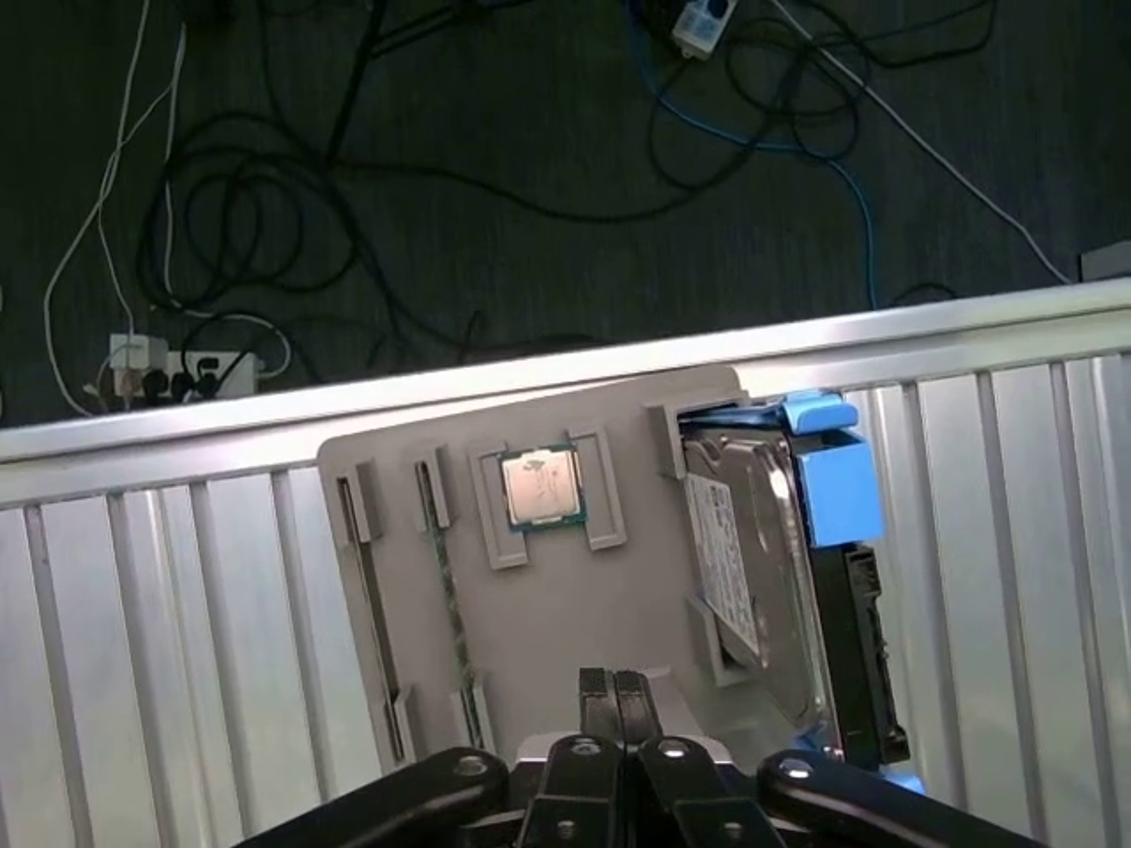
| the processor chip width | 3.5 cm |
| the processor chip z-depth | 32.6 cm |
